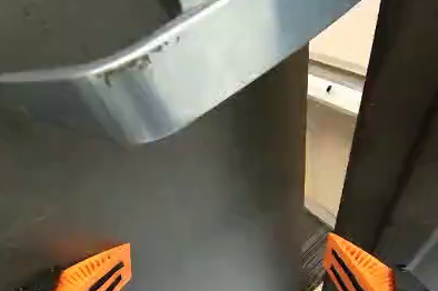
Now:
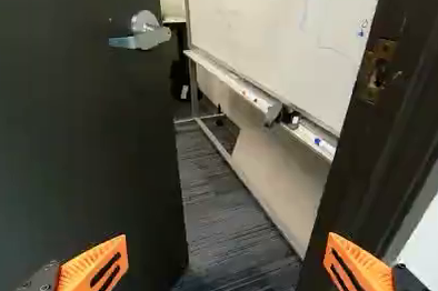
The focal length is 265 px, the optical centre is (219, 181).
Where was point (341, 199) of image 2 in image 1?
[398, 195]
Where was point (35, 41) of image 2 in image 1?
out of view
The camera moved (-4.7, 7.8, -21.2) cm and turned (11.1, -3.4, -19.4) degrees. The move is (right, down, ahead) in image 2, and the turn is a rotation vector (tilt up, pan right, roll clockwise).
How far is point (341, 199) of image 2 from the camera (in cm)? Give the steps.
In image 1: (398, 195)
Lens distortion: small
With the camera's turn undone = (398, 195) rotated by (-11.1, 3.4, 19.4) degrees = (407, 317)
Disparity in y = 317 - 199 = 118 px
Pixels from centre = 317 - 181 = 136 px
Depth = (focal length * move down - pixels from centre * move ahead) / disparity = (265 * 7.8 - 136 * (-21.2)) / 118 = (2067 - (-2883.2)) / 118 = 4950.2 / 118 = 42.0 cm
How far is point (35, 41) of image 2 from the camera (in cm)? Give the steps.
In image 1: out of view, so can't triangulate
Depth by eye ~ 46.0 cm
